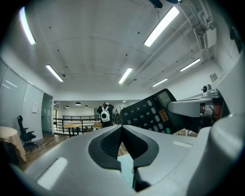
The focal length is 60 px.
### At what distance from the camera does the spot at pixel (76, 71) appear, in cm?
261.2

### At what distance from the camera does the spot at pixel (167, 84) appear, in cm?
383.4

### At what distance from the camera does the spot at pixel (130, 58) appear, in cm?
235.7

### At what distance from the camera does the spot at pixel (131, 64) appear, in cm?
272.6

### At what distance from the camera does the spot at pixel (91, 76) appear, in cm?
326.7

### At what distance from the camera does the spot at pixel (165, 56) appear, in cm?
196.9

